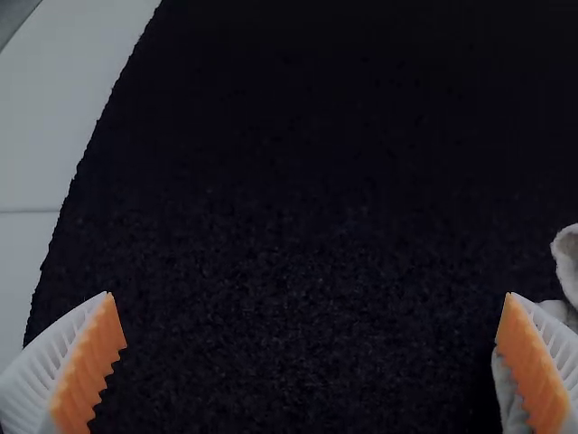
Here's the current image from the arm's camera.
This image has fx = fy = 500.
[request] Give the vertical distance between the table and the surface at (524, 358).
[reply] Its height is 112 mm.
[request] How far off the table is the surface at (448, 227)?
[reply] It's 0 mm up.
